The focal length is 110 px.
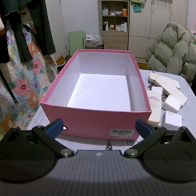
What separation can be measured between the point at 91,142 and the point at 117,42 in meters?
1.964

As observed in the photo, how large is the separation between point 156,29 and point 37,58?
188.4 centimetres

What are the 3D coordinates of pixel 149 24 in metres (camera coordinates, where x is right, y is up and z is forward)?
(0.874, 1.230, 1.476)

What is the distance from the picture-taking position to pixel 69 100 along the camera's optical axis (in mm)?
339

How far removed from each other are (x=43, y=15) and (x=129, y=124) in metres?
0.954

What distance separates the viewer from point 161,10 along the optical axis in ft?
4.044

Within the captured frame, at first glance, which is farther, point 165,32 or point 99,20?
point 99,20

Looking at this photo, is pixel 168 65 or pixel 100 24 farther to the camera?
pixel 100 24

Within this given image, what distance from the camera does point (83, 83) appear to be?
0.403 m

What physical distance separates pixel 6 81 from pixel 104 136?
2.535 feet

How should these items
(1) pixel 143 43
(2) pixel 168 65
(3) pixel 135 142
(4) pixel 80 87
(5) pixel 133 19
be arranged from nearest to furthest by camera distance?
(3) pixel 135 142
(4) pixel 80 87
(2) pixel 168 65
(5) pixel 133 19
(1) pixel 143 43

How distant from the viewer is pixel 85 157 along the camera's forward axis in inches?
2.18

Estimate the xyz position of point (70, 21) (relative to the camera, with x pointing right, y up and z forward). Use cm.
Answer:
(-57.7, 157.5, 188.3)

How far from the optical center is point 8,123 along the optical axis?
619 mm

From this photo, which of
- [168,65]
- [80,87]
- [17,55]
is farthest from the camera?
[168,65]

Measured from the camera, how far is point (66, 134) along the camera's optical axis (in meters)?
0.249

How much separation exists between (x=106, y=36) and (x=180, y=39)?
140.8 centimetres

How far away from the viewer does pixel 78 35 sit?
2077mm

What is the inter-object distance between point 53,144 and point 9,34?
3.034 ft

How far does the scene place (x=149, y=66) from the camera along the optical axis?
42.01 inches

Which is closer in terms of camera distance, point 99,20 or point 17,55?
point 17,55

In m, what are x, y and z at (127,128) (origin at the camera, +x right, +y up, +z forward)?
(0.054, -0.057, 0.200)

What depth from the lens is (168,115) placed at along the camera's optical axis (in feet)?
0.829
